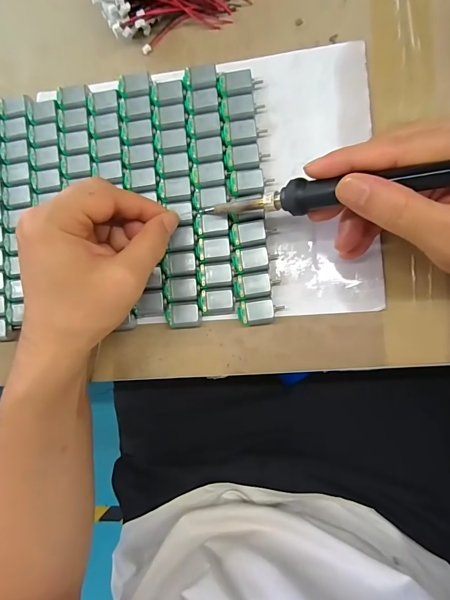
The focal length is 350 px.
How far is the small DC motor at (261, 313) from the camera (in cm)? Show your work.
Endpoints: (237, 313), (285, 307)
Physical size ~ 3.7 cm
Size in pixels = sqrt((285 - 237)**2 + (313 - 307)**2) = 48 px
Distance from the camera = focal length * physical size / size in pixels = 350 * 3.7 / 48 = 27.0 cm
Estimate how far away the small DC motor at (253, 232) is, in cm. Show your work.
Endpoints: (229, 238), (276, 231)
Physical size ~ 3.6 cm
Size in pixels = sqrt((276 - 229)**2 + (238 - 231)**2) = 48 px
Distance from the camera = focal length * physical size / size in pixels = 350 * 3.6 / 48 = 26.2 cm
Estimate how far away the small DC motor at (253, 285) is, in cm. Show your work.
Endpoints: (233, 289), (273, 284)
Physical size ~ 3.0 cm
Size in pixels = sqrt((273 - 233)**2 + (289 - 284)**2) = 40 px
Distance from the camera = focal length * physical size / size in pixels = 350 * 3.0 / 40 = 26.2 cm
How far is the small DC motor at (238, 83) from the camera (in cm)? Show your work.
Endpoints: (216, 86), (254, 80)
Physical size ~ 3.0 cm
Size in pixels = sqrt((254 - 216)**2 + (86 - 80)**2) = 38 px
Distance from the camera = focal length * physical size / size in pixels = 350 * 3.0 / 38 = 27.6 cm
